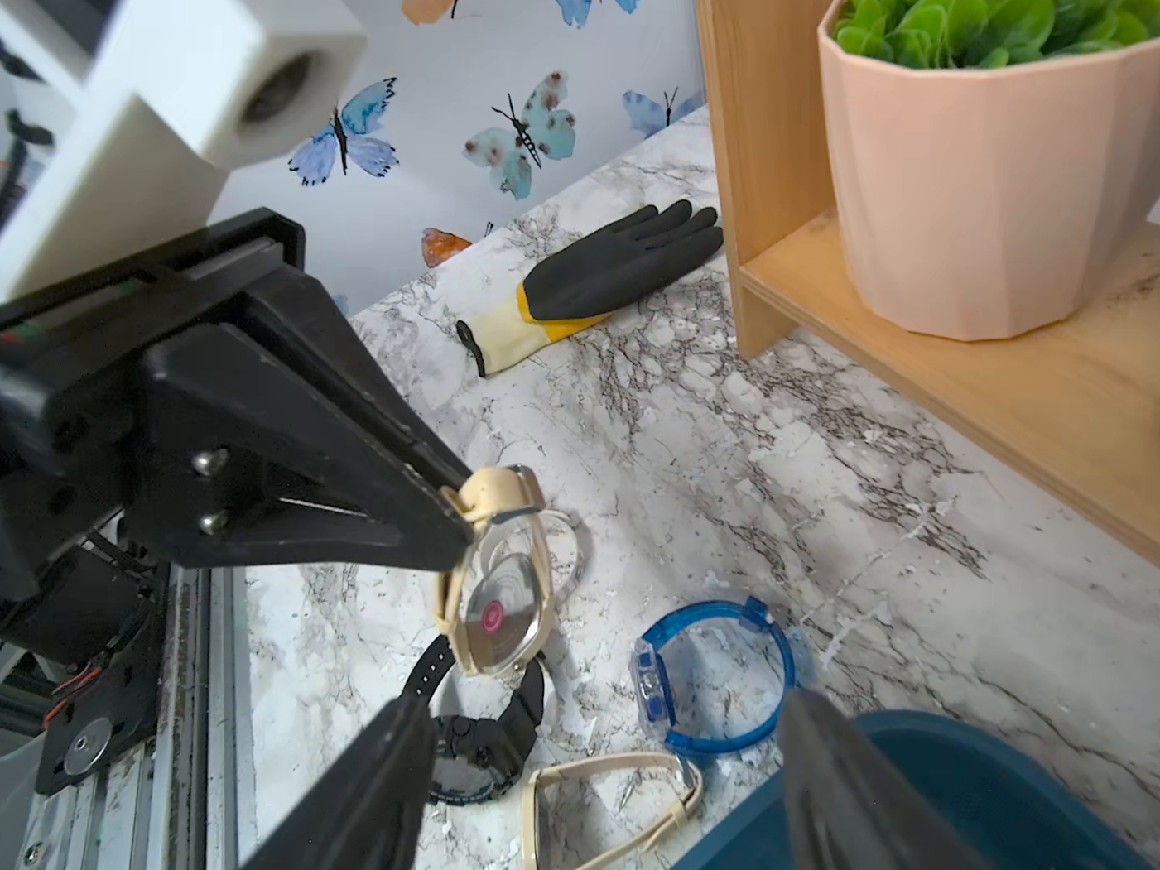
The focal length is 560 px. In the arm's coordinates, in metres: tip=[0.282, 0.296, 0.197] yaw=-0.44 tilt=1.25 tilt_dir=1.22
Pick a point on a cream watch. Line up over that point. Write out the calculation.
Cream watch: at (501, 608)
Where the gripper would land: (691, 860)
Error right in the image ≈ -0.033 m
Error up in the image ≈ 0.040 m
Image right, in the arm's axes = (cos(yaw), sin(yaw)) = (cos(-0.44), sin(-0.44)) = (0.905, -0.426)
Image up, in the arm's axes = (-sin(yaw), cos(yaw)) = (0.426, 0.905)
Move = error right × image right + error up × image up = -0.033 × (0.905, -0.426) + 0.040 × (0.426, 0.905) = (-0.013, 0.050) m
Target = tip + move = (0.282, 0.296) + (-0.013, 0.050) = (0.269, 0.346) m
Length of the move = √((-0.013)² + 0.050²) = 0.052 m
Lined up already (within 0.02 m)? 0.052 ≥ 0.02, so no
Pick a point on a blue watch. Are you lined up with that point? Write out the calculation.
Blue watch: at (649, 678)
Where the gripper would land: (691, 860)
Error right in the image ≈ -0.014 m
Error up in the image ≈ 0.067 m
Image right, in the arm's axes = (cos(yaw), sin(yaw)) = (cos(-0.44), sin(-0.44)) = (0.905, -0.426)
Image up, in the arm's axes = (-sin(yaw), cos(yaw)) = (0.426, 0.905)
Move = error right × image right + error up × image up = -0.014 × (0.905, -0.426) + 0.067 × (0.426, 0.905) = (0.016, 0.067) m
Target = tip + move = (0.282, 0.296) + (0.016, 0.067) = (0.298, 0.363) m
Length of the move = √(0.016² + 0.067²) = 0.069 m
Lined up (within 0.02 m)? 0.069 ≥ 0.02, so no
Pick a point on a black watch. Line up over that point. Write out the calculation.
Black watch: at (478, 745)
Where the gripper would land: (691, 860)
Error right in the image ≈ -0.092 m
Error up in the image ≈ 0.044 m
Image right, in the arm's axes = (cos(yaw), sin(yaw)) = (cos(-0.44), sin(-0.44)) = (0.905, -0.426)
Image up, in the arm's axes = (-sin(yaw), cos(yaw)) = (0.426, 0.905)
Move = error right × image right + error up × image up = -0.092 × (0.905, -0.426) + 0.044 × (0.426, 0.905) = (-0.065, 0.079) m
Target = tip + move = (0.282, 0.296) + (-0.065, 0.079) = (0.217, 0.375) m
Length of the move = √((-0.065)² + 0.079²) = 0.102 m
Lined up already (within 0.02 m)? 0.102 ≥ 0.02, so no
